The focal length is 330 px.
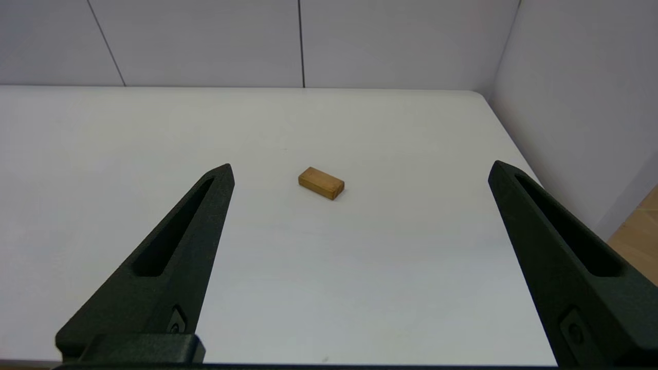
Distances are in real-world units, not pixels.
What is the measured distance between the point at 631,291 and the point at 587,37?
48.9 cm

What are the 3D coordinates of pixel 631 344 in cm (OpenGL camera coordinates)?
(5.7, -3.0, -6.3)

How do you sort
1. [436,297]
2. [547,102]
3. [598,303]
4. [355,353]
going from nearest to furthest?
[598,303] < [355,353] < [436,297] < [547,102]

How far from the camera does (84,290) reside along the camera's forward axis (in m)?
0.339

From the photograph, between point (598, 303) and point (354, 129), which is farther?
point (354, 129)

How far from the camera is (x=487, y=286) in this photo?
0.336m

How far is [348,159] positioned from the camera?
51.0 centimetres

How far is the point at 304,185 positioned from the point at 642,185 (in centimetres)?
38.2

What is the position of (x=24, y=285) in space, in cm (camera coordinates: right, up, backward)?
(-31.7, -10.2, -34.4)

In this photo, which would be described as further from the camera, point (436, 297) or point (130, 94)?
point (130, 94)

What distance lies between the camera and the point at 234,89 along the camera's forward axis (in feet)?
2.346

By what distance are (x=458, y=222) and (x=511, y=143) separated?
0.757ft

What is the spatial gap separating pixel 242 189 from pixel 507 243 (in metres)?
0.341

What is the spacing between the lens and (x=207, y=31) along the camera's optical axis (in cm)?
63.4

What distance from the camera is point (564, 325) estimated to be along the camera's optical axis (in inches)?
3.20

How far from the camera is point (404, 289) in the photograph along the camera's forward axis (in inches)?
13.20

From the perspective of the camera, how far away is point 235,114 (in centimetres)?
62.7

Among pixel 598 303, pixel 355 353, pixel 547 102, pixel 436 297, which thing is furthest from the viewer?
pixel 547 102

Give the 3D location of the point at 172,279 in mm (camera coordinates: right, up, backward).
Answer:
(-36, -21, -76)

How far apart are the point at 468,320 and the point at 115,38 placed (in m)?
0.776

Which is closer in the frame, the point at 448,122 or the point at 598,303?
the point at 598,303

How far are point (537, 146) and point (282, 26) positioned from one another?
0.492m

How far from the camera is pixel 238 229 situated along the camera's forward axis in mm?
402
